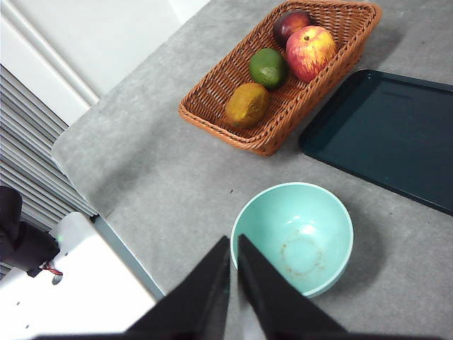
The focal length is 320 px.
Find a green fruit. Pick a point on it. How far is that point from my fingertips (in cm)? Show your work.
Where the fingertips would meet: pixel (234, 245), depth ≈ 12.3 cm
Green fruit: pixel (268, 69), depth ≈ 47.7 cm
Ahead = object depth - fingertip depth = 47.7 - 12.3 = 35.4 cm
Right of the fingertips ≈ 5.3 cm
Down from the fingertips ≈ -17.9 cm
Total distance = √(ahead² + right² + down²) = √(35.4² + 5.3² + (-17.9)²) = 40.0 cm
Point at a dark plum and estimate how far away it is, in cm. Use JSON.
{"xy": [290, 24], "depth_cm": 50.5}
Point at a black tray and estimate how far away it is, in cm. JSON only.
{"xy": [386, 130], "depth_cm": 39.6}
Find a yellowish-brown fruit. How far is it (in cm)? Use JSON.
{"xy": [247, 104], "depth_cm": 45.3}
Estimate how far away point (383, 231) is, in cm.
33.1
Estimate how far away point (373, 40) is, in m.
0.504
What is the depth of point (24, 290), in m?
0.488
